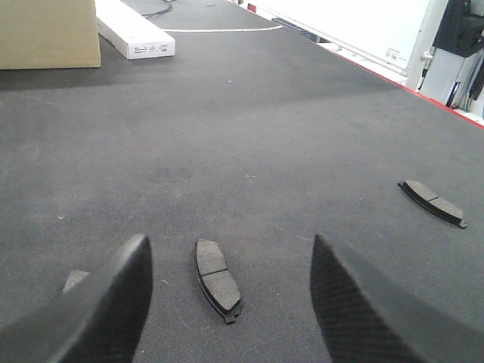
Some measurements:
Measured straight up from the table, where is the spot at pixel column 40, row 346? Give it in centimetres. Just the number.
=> 27.8
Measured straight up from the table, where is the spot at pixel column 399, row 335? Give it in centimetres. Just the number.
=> 28.3
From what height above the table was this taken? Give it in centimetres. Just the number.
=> 34.4
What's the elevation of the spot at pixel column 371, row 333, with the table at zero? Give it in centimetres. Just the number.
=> 27.3
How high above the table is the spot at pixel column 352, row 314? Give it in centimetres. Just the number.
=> 26.8
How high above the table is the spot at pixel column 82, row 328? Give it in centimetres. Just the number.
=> 27.4
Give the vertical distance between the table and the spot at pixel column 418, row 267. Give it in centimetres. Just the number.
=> 0.0
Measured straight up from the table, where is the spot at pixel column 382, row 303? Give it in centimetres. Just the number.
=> 27.8
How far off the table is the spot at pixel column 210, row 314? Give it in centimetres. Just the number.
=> 0.0
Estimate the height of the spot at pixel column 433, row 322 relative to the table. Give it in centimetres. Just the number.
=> 28.2
